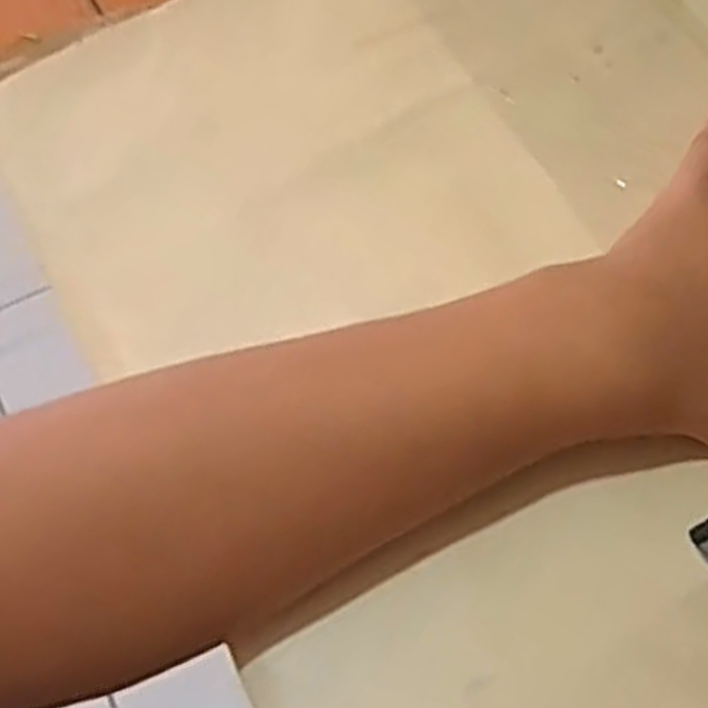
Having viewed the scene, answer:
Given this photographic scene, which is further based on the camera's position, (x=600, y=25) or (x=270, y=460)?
(x=600, y=25)

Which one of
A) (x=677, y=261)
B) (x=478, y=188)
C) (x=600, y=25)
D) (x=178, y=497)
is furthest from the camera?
(x=600, y=25)

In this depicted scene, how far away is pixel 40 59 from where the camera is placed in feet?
1.304

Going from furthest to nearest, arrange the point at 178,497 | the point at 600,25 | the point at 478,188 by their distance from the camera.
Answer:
the point at 600,25, the point at 478,188, the point at 178,497

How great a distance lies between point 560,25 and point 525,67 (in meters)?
0.029

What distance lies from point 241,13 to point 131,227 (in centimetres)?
11.0

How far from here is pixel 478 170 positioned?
13.75 inches

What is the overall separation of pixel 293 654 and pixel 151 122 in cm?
20.3

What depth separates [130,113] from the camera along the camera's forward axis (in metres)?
0.377

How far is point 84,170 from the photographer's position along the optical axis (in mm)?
370

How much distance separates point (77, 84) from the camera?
1.272 ft

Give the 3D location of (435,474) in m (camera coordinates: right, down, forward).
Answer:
(0.022, 0.032, 0.263)

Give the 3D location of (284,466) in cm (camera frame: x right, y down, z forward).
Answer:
(-1.7, 2.8, 25.5)

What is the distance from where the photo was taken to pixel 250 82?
379mm

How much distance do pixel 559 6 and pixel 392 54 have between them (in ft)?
0.251

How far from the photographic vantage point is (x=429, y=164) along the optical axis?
0.353m

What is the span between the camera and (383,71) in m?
0.377

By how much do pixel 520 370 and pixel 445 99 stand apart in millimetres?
150

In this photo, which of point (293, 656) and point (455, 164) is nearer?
point (293, 656)

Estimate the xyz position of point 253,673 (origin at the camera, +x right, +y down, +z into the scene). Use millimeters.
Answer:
(-27, 89, 290)

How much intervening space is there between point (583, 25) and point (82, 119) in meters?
0.206

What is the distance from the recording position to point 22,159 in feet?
1.249
